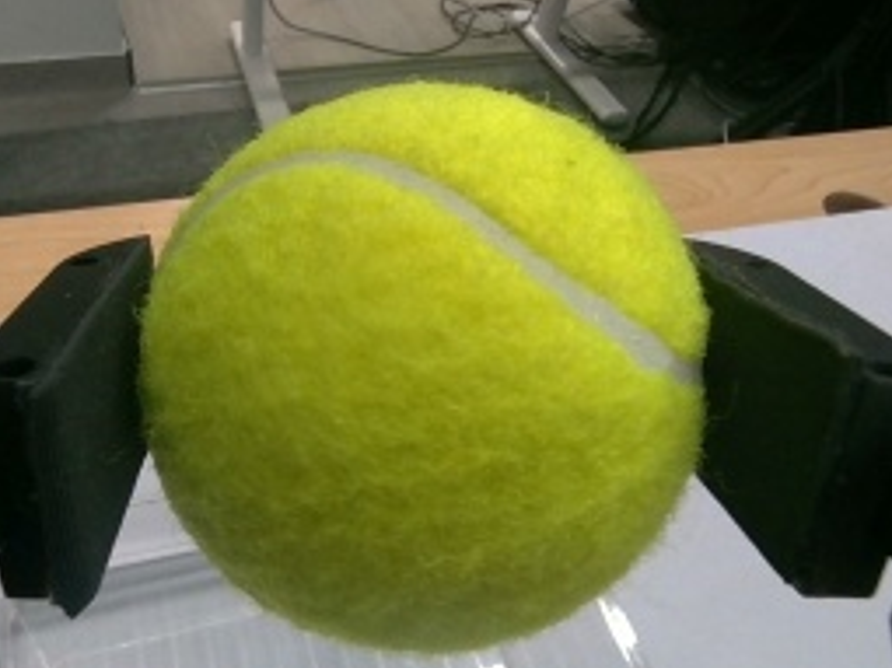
How far should the jaws open to grab the tennis ball? -> 6.6 centimetres
please estimate depth for the tennis ball -> 7.7 centimetres
